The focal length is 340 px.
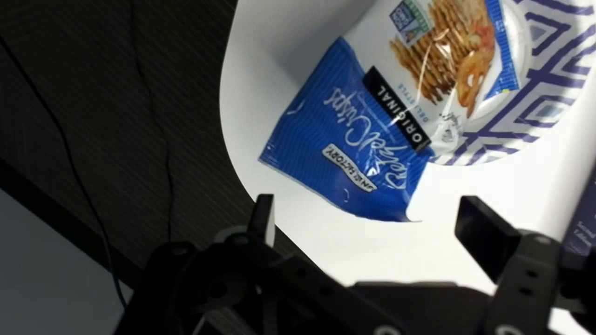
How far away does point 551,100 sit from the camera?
237 millimetres

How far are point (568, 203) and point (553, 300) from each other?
271mm

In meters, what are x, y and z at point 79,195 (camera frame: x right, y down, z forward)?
(-0.892, 0.110, 1.378)

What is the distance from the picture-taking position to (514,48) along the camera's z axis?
0.253m

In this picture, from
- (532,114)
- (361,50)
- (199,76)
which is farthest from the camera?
(199,76)

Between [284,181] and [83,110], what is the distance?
1.204 meters

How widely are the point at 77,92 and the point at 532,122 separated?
1372mm

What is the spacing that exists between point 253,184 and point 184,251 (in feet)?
0.737

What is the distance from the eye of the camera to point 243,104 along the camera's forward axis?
30.6cm

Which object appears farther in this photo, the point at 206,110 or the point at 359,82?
the point at 206,110

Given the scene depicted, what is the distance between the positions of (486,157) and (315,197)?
0.148m

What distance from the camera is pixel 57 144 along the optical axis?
1.301m

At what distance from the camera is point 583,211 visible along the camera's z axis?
288mm

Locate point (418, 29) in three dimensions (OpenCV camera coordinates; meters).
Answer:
(0.066, -0.078, 0.191)

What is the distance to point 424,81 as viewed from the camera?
0.677ft

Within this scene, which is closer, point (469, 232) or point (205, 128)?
point (469, 232)

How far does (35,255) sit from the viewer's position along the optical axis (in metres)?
1.209

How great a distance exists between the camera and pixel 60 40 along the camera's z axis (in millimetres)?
1135

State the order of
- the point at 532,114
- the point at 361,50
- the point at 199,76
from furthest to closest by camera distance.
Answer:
1. the point at 199,76
2. the point at 532,114
3. the point at 361,50

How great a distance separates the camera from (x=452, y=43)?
198mm

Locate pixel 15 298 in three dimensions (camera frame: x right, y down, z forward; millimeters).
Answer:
(-901, 411, 1081)
